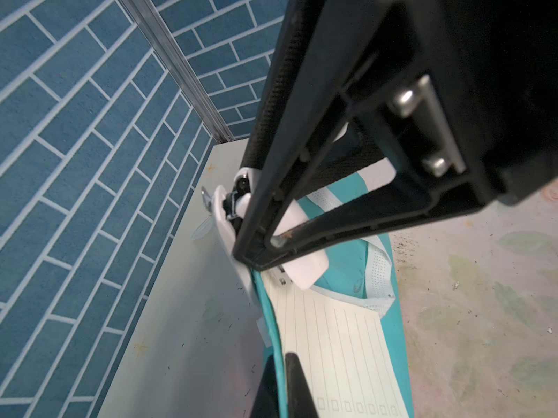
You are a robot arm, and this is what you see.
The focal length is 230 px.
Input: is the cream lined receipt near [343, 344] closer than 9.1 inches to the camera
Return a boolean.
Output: true
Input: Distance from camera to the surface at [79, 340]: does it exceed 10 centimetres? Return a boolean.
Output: true
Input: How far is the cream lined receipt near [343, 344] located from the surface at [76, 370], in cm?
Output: 42.3 centimetres
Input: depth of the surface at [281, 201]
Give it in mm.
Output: 78 millimetres
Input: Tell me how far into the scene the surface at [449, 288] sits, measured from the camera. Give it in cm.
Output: 26.5 centimetres
